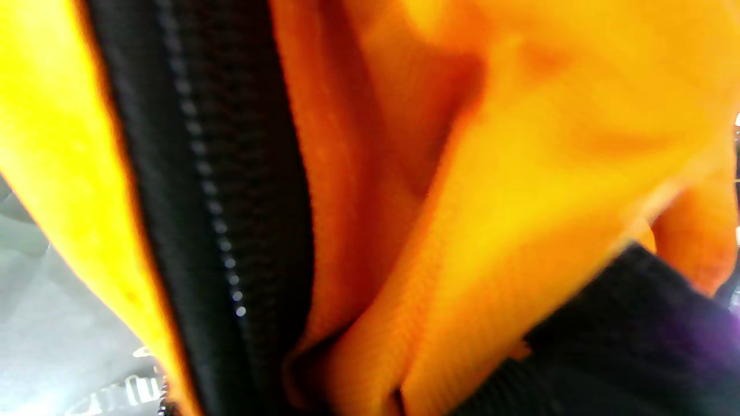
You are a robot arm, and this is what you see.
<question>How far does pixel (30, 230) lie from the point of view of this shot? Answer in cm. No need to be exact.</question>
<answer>43</answer>
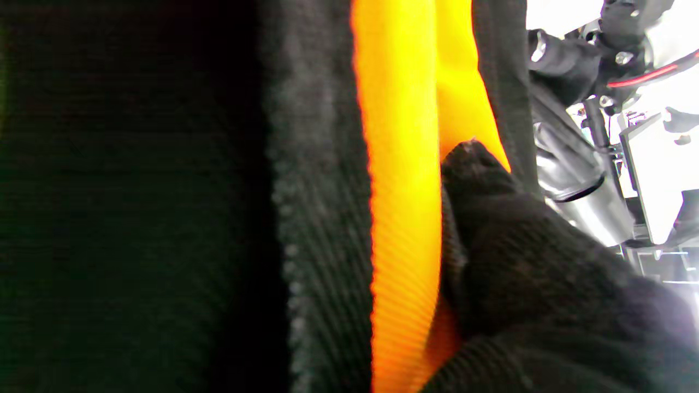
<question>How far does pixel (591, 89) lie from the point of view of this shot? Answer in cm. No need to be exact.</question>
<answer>25</answer>
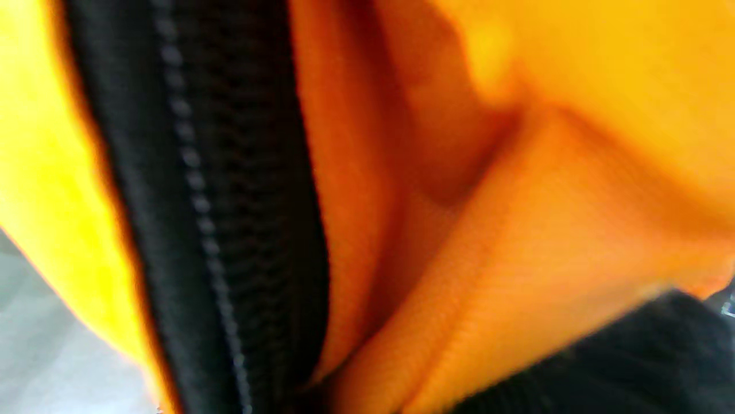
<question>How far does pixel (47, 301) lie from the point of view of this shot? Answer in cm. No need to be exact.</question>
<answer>42</answer>
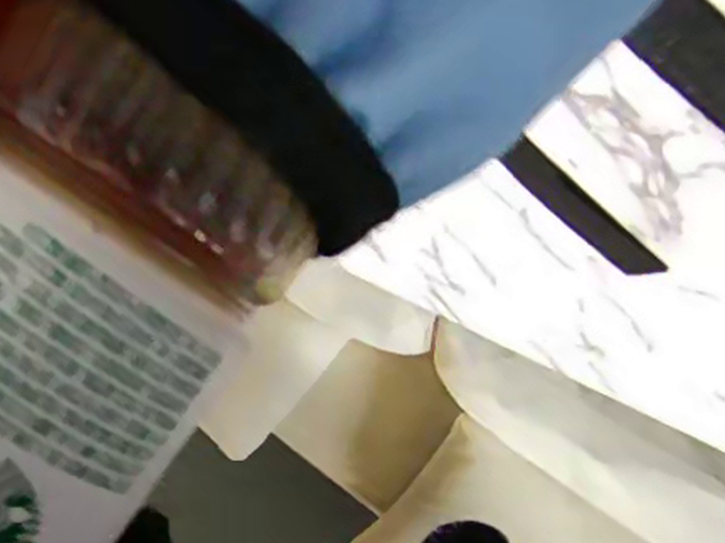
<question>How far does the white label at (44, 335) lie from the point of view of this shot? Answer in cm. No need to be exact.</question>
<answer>10</answer>
